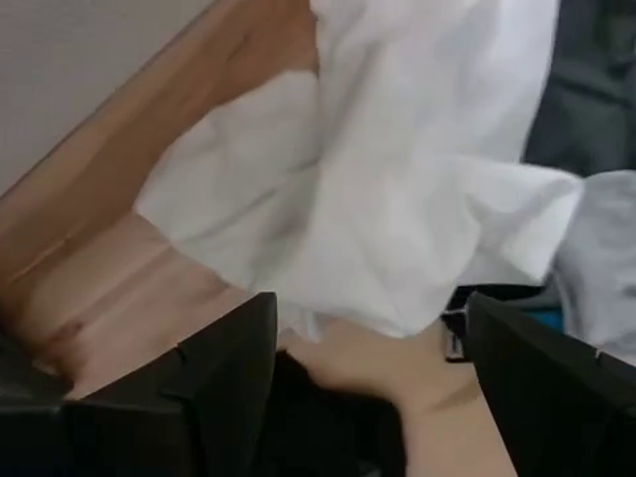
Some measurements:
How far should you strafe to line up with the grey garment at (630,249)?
Right: 15.0 centimetres
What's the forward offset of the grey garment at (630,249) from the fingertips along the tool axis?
Around 11.8 centimetres
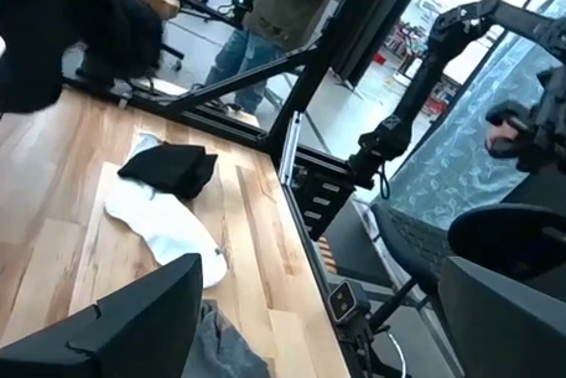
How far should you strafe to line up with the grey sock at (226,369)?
Left: 6.3 centimetres
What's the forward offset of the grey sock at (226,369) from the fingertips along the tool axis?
Around 18.9 centimetres
